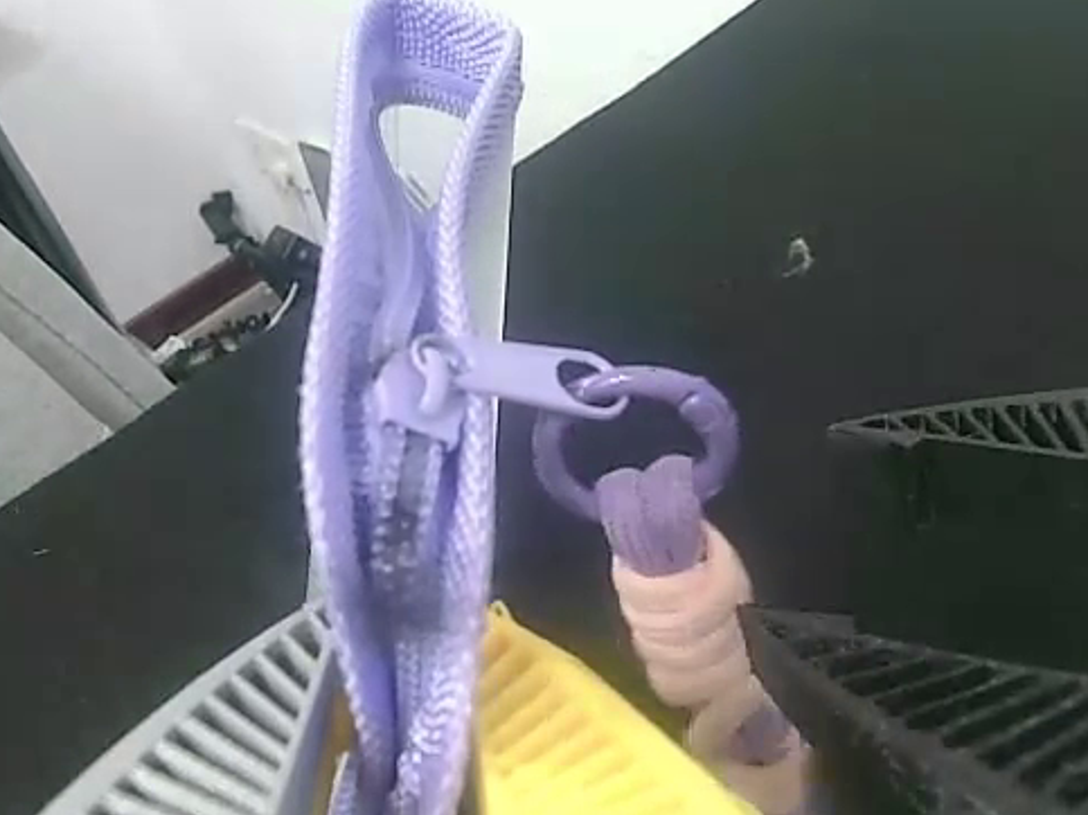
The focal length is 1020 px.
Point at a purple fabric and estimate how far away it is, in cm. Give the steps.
Position in the image: (399, 498)
Endpoints: (305, 490), (491, 501)
Span in the image = sqrt((491 - 305)^2 + (501 - 490)^2) = 186 px
Real span ≈ 2.0 cm
Distance from the camera = focal length * real span / span in the image = 1020 * 2.0 / 186 = 11.0 cm
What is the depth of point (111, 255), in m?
1.754
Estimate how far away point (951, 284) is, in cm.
39.5
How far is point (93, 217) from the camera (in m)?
1.708
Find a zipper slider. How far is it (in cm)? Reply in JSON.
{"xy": [424, 386], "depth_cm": 11.2}
